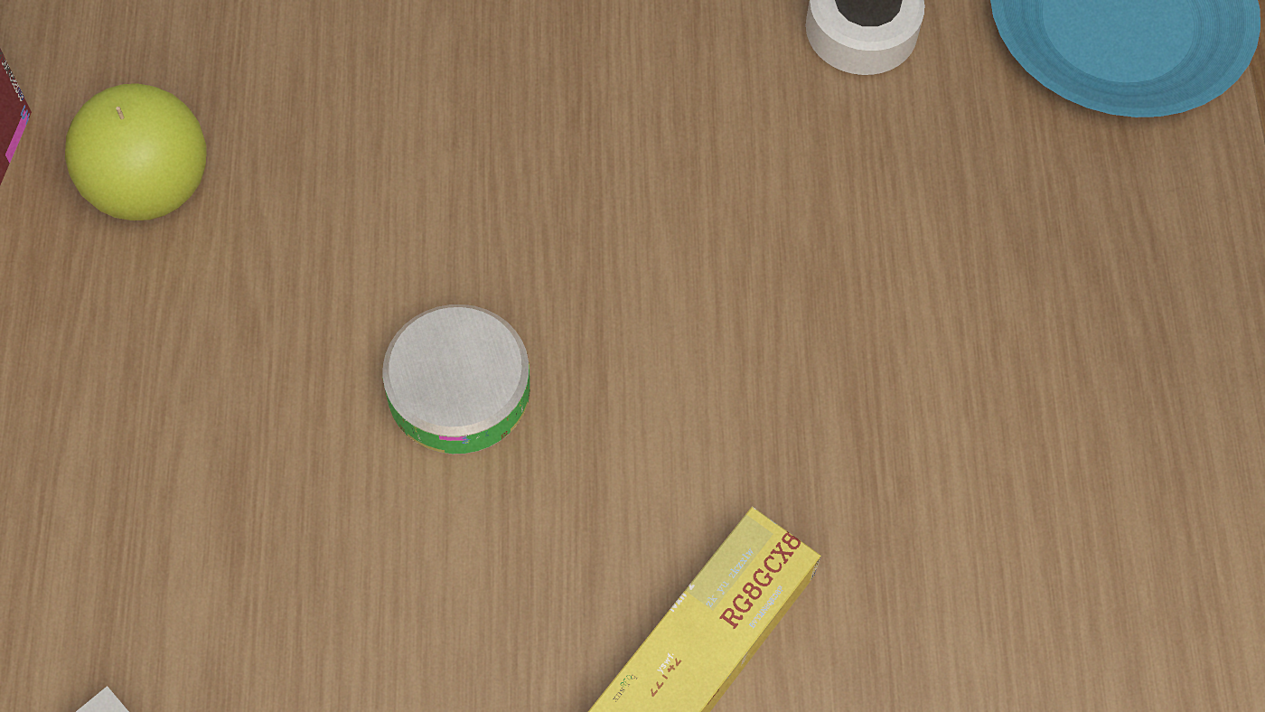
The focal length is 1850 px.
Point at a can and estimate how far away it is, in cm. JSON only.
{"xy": [456, 379], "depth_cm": 107.0}
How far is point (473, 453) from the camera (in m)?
1.088
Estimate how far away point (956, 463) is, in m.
1.092
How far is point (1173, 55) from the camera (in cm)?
121.7
